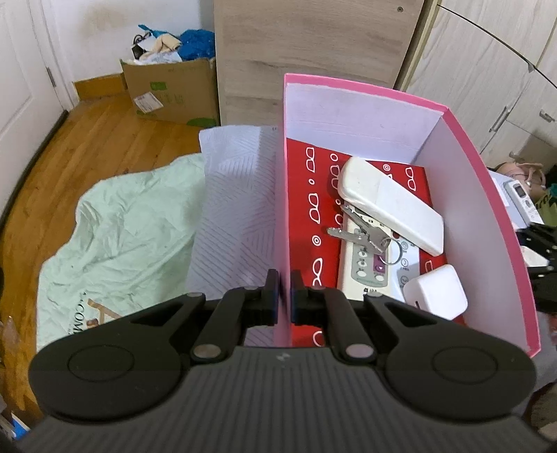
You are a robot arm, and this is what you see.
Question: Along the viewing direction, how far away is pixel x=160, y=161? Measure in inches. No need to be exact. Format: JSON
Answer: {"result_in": 30}

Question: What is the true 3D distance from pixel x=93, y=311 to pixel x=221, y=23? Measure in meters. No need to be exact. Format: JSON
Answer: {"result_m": 0.74}

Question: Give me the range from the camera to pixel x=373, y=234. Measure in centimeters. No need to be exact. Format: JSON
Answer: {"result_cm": 23}

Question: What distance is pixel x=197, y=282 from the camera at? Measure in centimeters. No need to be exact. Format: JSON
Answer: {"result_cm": 23}

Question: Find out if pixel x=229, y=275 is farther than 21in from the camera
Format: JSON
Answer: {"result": false}

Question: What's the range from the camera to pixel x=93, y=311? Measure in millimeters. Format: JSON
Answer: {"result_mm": 473}

